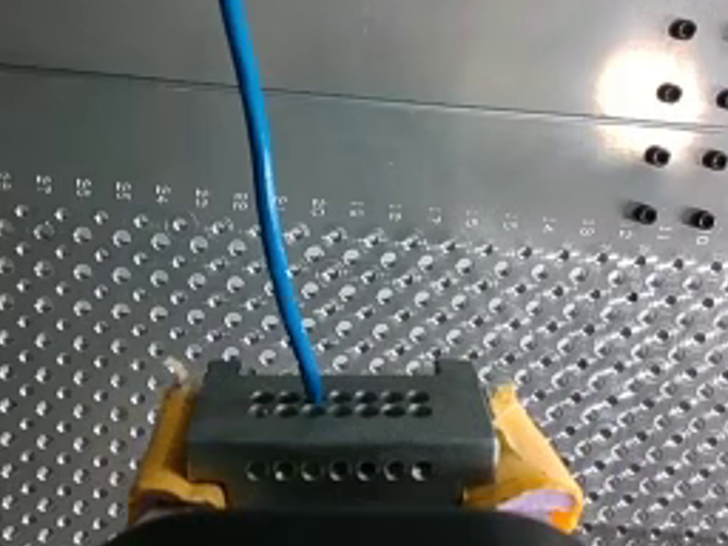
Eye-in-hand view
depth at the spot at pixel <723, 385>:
0.48 meters
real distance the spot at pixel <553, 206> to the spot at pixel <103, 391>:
0.26 meters
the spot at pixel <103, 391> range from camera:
0.46 meters
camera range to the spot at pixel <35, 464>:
0.47 meters
